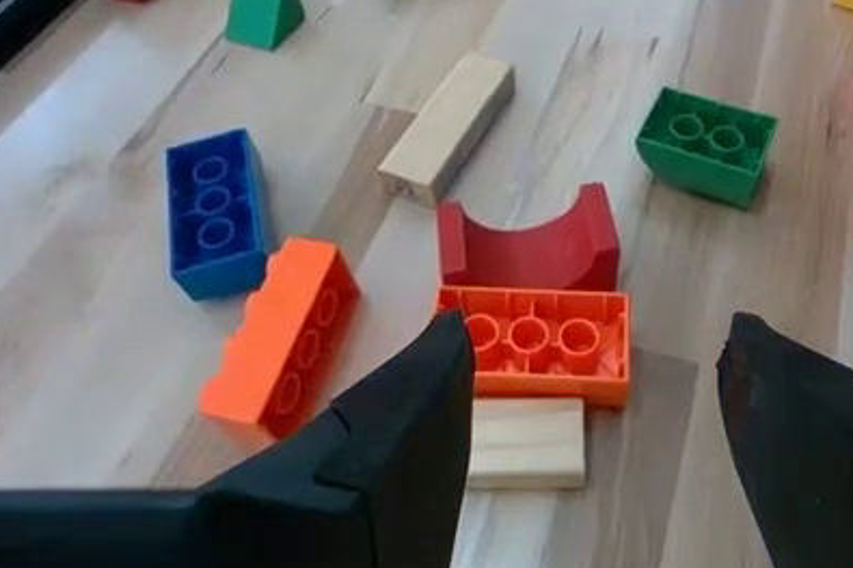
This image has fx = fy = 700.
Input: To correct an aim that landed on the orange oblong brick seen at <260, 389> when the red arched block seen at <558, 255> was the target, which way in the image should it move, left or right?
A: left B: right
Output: B
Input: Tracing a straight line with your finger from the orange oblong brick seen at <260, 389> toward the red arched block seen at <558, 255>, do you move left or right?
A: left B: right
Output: B
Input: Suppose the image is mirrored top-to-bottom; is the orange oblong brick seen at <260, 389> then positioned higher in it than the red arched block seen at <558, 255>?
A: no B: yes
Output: B
